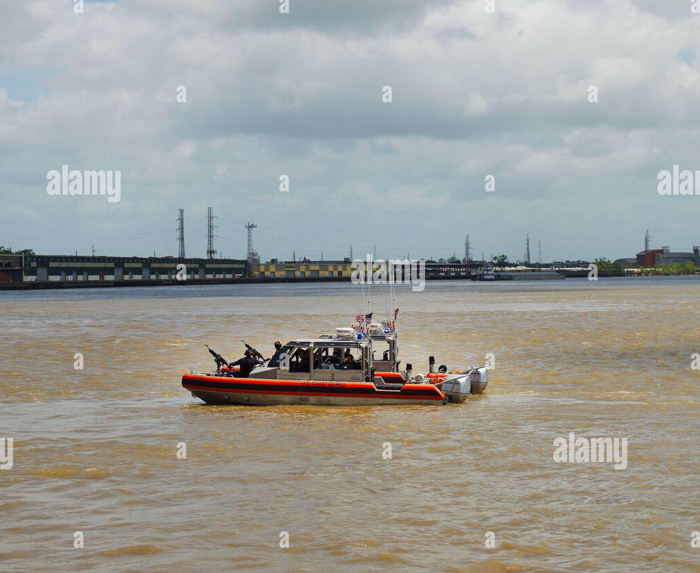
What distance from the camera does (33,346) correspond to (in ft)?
186

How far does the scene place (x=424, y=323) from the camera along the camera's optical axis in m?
75.4

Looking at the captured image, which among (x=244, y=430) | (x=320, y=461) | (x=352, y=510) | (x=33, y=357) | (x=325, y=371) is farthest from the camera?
(x=33, y=357)

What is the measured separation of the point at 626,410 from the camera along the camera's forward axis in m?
27.9

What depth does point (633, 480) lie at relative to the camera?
1828 cm

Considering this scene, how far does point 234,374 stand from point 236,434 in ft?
23.6

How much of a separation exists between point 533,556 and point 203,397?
19.6m

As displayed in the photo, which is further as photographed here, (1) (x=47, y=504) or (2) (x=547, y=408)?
(2) (x=547, y=408)

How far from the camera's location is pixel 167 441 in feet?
80.9

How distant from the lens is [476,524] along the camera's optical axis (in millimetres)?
15362

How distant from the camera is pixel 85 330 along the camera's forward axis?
70752mm

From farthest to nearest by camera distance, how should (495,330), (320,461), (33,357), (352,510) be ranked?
(495,330) > (33,357) > (320,461) > (352,510)

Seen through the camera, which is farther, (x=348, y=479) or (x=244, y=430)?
(x=244, y=430)

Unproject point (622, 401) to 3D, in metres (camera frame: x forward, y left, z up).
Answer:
(30.12, -9.27, -3.90)

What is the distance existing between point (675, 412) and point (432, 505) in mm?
13420

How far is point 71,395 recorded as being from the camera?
34113mm

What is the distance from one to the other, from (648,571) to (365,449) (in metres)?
11.2

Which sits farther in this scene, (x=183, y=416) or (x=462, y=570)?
(x=183, y=416)

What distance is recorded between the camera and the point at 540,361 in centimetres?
4401

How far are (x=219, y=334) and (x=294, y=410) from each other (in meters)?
35.8

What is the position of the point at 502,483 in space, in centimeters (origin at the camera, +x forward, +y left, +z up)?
(1850, -318, -410)

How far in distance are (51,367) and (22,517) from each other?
29291mm

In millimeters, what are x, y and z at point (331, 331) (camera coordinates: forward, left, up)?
(64185, 1310, -3208)
